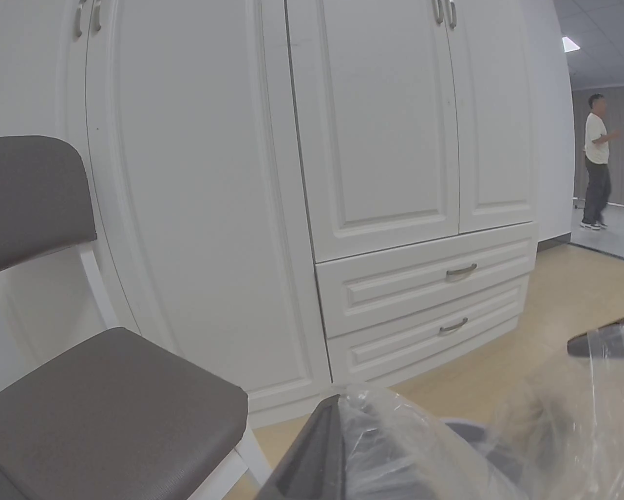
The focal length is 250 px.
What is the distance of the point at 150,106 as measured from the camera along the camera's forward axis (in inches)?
15.42

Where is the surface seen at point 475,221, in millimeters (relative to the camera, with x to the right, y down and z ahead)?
(446, -86, 610)

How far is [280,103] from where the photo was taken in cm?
44.4

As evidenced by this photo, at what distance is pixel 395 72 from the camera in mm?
474

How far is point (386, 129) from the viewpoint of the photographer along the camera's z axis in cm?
50.0

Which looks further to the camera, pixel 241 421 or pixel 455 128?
pixel 455 128

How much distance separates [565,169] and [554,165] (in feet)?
0.791

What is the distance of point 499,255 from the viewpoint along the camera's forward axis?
2.121ft

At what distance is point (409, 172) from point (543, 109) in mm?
1788

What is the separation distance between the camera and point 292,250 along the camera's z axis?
513 millimetres

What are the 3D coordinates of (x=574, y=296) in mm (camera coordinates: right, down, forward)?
(1348, 215, 871)

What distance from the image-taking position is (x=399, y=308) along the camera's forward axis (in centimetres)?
59.7

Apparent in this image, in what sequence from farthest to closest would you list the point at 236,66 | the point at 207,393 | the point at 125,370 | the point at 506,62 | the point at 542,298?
the point at 542,298
the point at 506,62
the point at 236,66
the point at 125,370
the point at 207,393

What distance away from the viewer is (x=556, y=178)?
1387mm

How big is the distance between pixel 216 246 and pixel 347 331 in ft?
1.150

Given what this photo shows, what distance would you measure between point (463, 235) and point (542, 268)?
1.288m

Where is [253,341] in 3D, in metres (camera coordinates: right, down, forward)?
(-0.134, 0.200, 0.539)

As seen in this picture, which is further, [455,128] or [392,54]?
[455,128]

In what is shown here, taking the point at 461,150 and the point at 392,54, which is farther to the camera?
the point at 461,150

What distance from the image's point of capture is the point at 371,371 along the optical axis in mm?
639

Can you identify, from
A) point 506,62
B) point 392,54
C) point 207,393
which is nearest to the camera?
point 207,393

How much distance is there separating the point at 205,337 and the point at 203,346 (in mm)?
22

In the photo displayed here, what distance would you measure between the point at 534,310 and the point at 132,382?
1.382m
